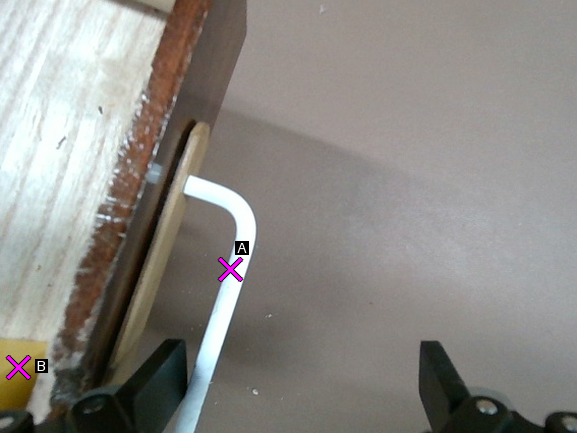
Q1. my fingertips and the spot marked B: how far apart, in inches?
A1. approx. 4.1 in

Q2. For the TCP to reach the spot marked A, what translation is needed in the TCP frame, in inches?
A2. left 1.0 in, up 1.7 in and back 0.6 in

